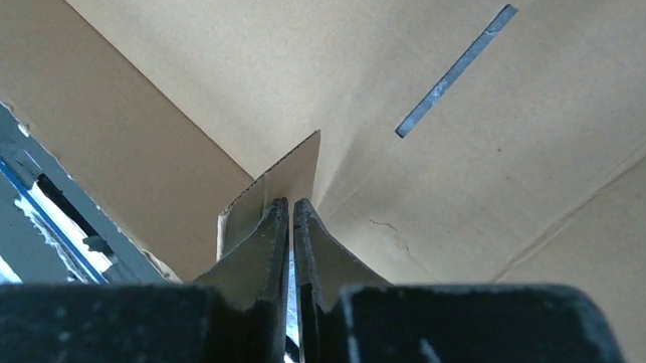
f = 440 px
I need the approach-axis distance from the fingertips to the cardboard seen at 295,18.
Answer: 7.5 cm
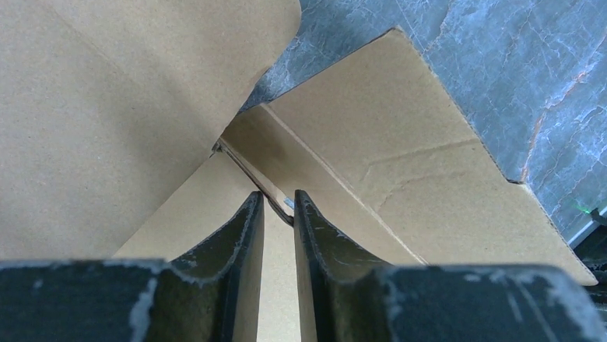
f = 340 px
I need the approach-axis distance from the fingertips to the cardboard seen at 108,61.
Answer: 5.3 cm
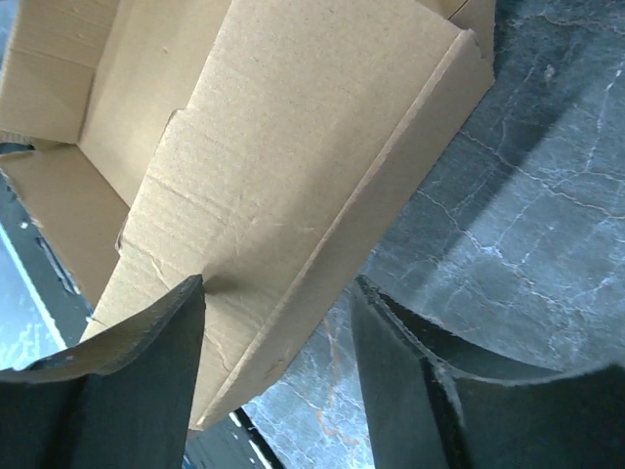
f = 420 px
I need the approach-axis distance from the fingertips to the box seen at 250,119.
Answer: 3.0 cm
